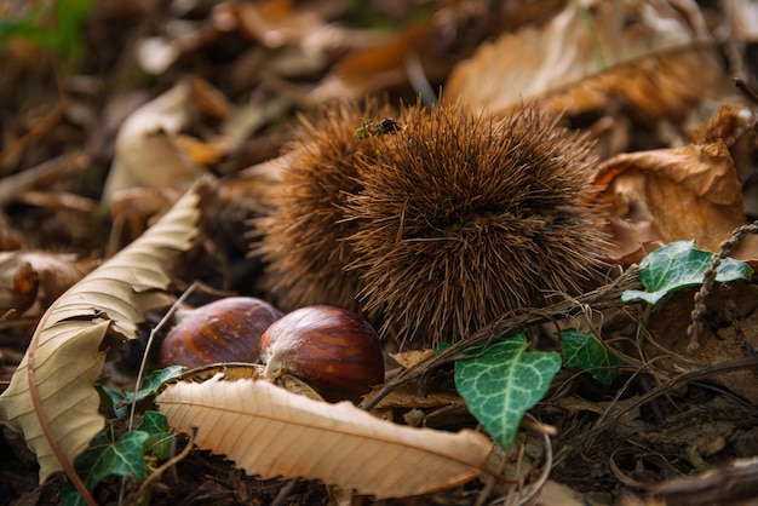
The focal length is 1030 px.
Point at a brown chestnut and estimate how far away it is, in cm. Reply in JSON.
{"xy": [218, 333], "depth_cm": 27.9}
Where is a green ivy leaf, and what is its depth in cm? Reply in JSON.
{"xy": [681, 271], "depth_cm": 25.1}
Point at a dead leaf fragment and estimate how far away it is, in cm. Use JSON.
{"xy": [321, 438], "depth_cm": 22.9}
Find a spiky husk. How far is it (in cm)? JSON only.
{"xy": [471, 219], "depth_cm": 26.2}
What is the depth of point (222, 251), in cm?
34.7
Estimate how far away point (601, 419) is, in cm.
24.4
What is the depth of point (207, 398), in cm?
24.5
